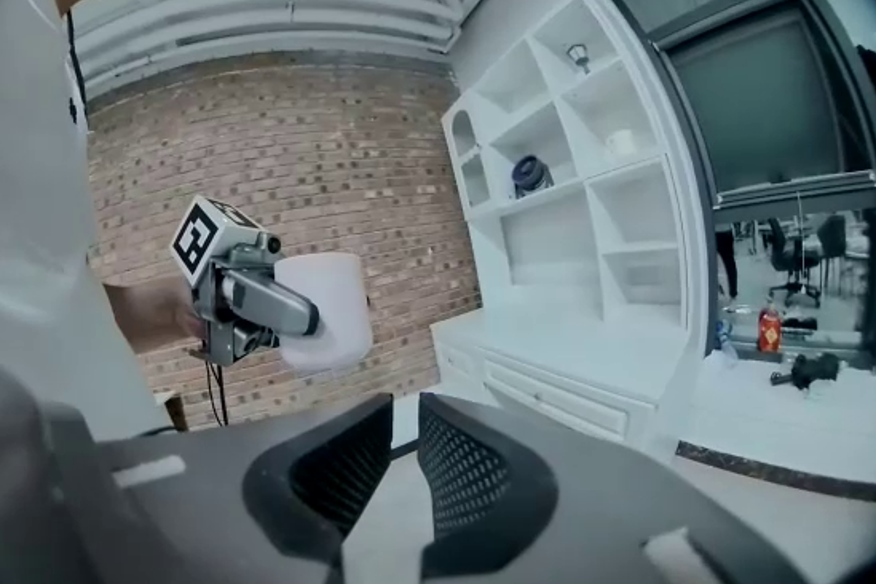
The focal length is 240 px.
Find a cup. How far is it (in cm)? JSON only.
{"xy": [327, 313], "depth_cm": 16.4}
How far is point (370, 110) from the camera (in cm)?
126.0
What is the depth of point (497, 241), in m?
1.40
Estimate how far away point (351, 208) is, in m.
1.22
